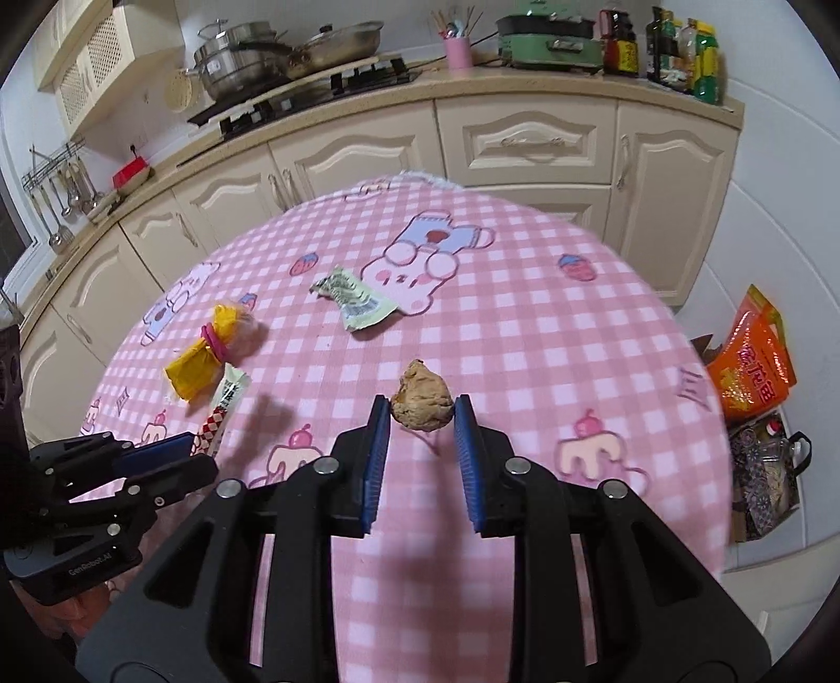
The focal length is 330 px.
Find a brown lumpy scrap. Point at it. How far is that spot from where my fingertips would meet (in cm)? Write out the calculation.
Where the fingertips would meet: pixel (425, 413), depth ~ 12.9 cm
Brown lumpy scrap: pixel (421, 398), depth ~ 12.1 cm
Forward = object depth - fingertip depth = 12.1 - 12.9 = -0.8 cm
Right of the fingertips ~ -0.1 cm
Down from the fingertips ~ -0.8 cm
Distance = sqrt(forward**2 + right**2 + down**2) = sqrt((-0.8)**2 + (-0.1)**2 + (-0.8)**2) = 1.1 cm
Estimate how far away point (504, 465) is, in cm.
8.0
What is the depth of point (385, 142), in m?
0.637
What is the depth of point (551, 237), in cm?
24.7
